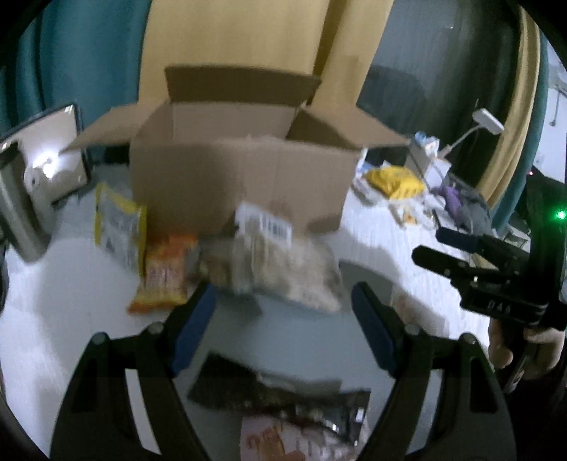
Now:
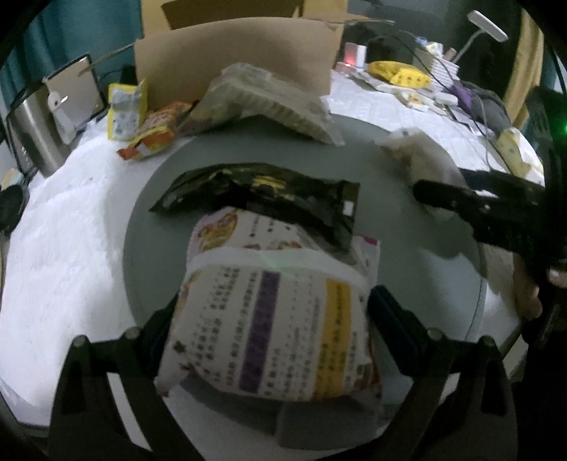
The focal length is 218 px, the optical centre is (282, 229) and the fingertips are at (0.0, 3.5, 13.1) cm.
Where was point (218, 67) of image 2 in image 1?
[227, 195]
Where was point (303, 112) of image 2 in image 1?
[321, 291]
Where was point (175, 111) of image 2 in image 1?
[184, 260]
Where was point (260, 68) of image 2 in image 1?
[279, 219]
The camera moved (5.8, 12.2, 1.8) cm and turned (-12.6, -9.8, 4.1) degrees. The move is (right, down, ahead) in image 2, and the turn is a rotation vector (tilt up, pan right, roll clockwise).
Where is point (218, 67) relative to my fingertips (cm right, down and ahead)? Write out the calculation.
In image 1: (227, 195)
Lens distortion: too large to triangulate
Estimated depth ≈ 20.3 cm
Right of the camera ≈ -7.9 cm
Down from the camera ≈ -19.8 cm
Offset = (right, down, depth) - fingertips = (-7.9, -19.8, 20.3) - (0.0, 3.5, 13.1) = (-7.9, -23.3, 7.2) cm
Is that point where the fingertips would close? no
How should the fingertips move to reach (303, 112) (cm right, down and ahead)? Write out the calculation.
In image 1: (321, 291)
Lens distortion: too large to triangulate
Estimated depth ≈ 18.0 cm
Right of the camera ≈ 1.9 cm
Down from the camera ≈ -10.8 cm
Offset = (right, down, depth) - fingertips = (1.9, -10.8, 18.0) - (0.0, 3.5, 13.1) = (1.9, -14.3, 4.9) cm
Is that point where the fingertips would close? no
